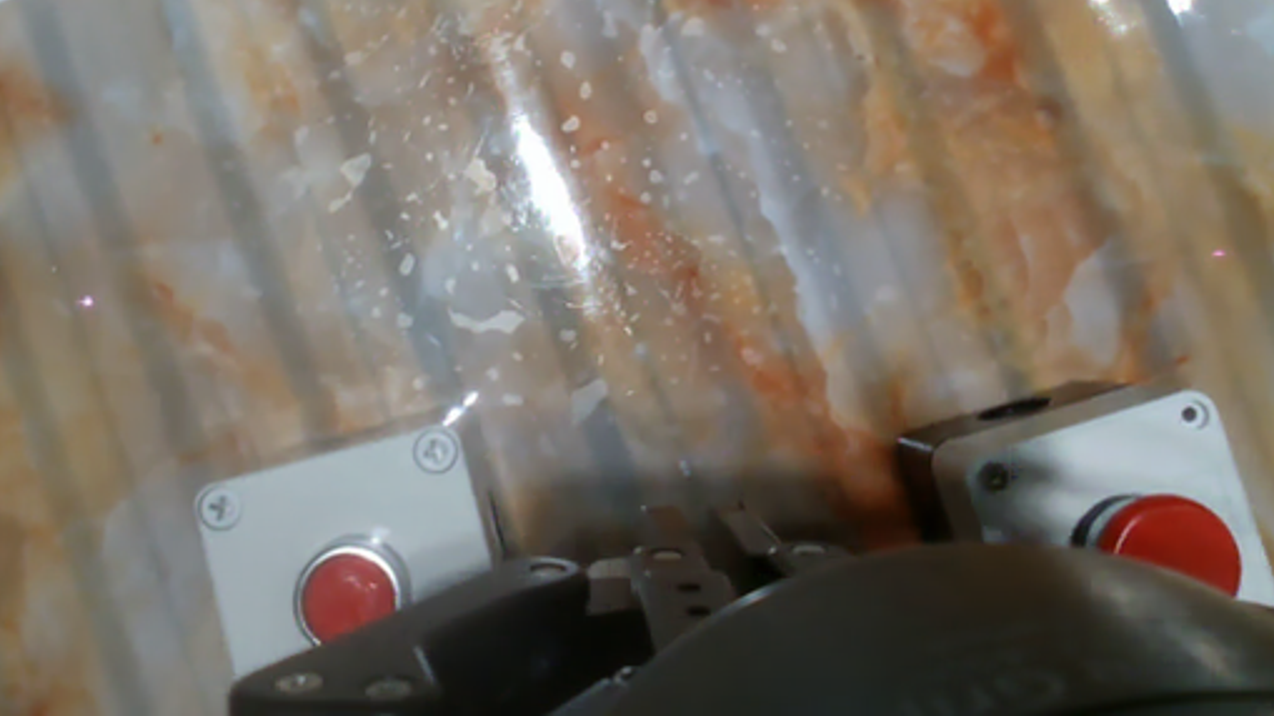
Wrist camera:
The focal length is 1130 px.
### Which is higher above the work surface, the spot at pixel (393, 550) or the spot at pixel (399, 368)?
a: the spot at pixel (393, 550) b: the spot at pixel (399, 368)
a: the spot at pixel (393, 550)

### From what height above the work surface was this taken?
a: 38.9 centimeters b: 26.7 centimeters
a: 38.9 centimeters

